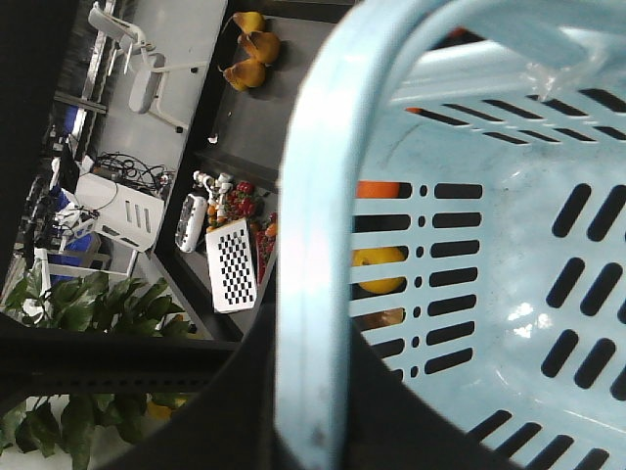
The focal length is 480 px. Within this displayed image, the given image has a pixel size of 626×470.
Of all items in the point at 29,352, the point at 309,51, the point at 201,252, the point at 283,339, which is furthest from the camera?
the point at 201,252

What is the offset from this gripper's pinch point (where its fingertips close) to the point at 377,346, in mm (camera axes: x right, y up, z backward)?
(40, -40, -140)

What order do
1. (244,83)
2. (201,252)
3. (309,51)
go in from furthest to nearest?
(201,252) > (244,83) > (309,51)

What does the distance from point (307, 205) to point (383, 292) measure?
7.58 inches

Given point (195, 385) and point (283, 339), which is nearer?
point (283, 339)

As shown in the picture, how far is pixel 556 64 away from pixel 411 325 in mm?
167

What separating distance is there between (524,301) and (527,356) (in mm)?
33

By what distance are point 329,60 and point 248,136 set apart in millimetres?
1239

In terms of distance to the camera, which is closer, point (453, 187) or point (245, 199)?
point (453, 187)

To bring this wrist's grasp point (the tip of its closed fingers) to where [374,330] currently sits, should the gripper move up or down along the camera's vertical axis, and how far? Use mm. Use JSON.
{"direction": "down", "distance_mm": 32}

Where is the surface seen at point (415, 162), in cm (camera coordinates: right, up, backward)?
(6.0, 2.8, -25.6)

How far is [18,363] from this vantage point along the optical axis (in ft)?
2.295

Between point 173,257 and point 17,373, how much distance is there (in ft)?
2.730

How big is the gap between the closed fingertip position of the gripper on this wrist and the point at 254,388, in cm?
4.1

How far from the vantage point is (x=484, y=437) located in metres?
0.268

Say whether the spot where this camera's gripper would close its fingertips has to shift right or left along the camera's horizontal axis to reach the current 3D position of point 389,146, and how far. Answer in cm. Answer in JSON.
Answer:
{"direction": "right", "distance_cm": 4.3}

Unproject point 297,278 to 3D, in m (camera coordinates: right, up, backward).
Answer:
(-0.001, -0.010, -0.080)

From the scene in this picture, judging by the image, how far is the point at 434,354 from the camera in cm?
28.2

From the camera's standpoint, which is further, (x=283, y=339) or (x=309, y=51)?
(x=309, y=51)

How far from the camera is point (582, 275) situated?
0.884ft

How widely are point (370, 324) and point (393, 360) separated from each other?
0.023 meters

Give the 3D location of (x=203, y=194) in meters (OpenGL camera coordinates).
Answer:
(-0.287, 0.062, -1.420)

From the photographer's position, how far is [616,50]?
0.133m

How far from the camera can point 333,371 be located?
7.7cm

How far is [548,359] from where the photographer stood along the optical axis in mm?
282

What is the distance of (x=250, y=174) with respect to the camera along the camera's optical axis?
3.997ft

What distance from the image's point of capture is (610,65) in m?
0.138
